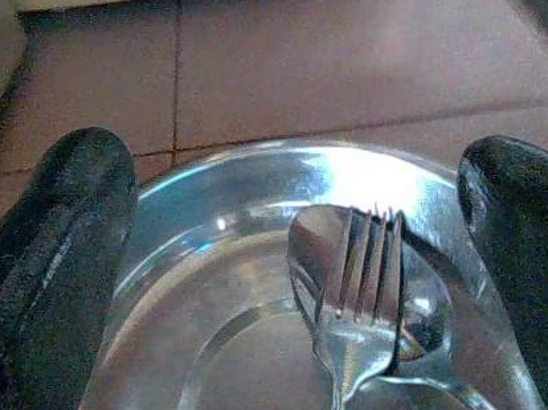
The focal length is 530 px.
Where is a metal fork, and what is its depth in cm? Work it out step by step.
Location: (356, 319)
Endpoints: (314, 336), (395, 345)
Apparent size = √((395 - 314)² + (345 - 336)²) = 81 px
Real size ≈ 2.3 cm
Distance = focal length · real size / apparent size = 530 · 2.3 / 81 = 15.0 cm
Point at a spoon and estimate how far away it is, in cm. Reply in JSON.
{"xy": [428, 323], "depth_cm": 15.8}
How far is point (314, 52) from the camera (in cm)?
26.7
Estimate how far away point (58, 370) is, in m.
0.07
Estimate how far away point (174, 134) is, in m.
0.23
